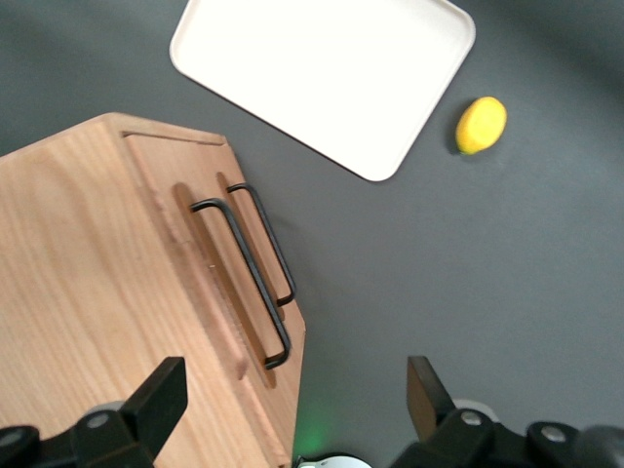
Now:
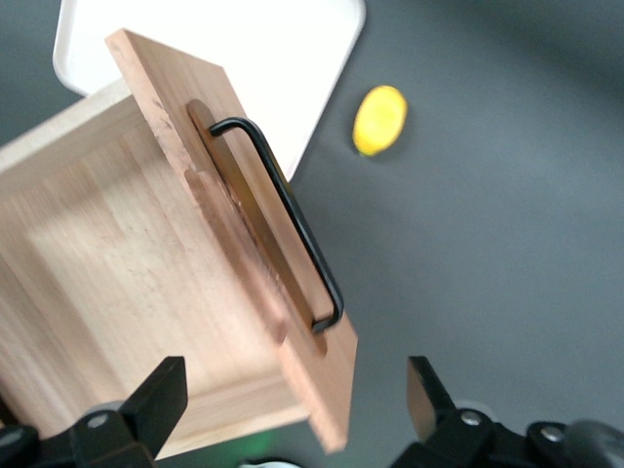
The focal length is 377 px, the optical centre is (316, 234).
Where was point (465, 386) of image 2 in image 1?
[522, 369]
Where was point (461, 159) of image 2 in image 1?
[539, 165]
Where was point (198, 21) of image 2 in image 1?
[325, 25]
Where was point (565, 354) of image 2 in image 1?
[607, 337]
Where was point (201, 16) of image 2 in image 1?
[329, 21]
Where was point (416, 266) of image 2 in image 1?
[492, 257]
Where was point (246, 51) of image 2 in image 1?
[366, 56]
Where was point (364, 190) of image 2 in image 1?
[454, 187]
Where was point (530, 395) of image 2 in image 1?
[577, 375]
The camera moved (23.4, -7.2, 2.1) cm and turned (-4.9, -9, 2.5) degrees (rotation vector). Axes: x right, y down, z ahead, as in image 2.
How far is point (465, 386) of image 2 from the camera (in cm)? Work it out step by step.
In image 1: (522, 369)
Lens distortion: small
With the camera's turn undone = (522, 369) rotated by (4.9, 9, -2.5) degrees = (605, 335)
Parallax in x = 605 - 465 = 140 px
Pixels from centre = 605 - 316 = 289 px
Depth = (focal length × move right - pixels from centre × move ahead) / parallax = (377 × 23.4 - 289 × 2.1) / 140 = (8821.8 - 606.9) / 140 = 8214.9 / 140 = 58.7 cm
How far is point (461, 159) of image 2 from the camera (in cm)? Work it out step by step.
In image 1: (539, 165)
Lens distortion: small
With the camera's turn undone = (539, 165) rotated by (4.9, 9, -2.5) degrees = (630, 108)
Parallax in x = 630 - 461 = 169 px
Pixels from centre = 630 - 316 = 314 px
Depth = (focal length × move right - pixels from centre × move ahead) / parallax = (377 × 23.4 - 314 × 2.1) / 169 = (8821.8 - 659.4) / 169 = 8162.4 / 169 = 48.3 cm
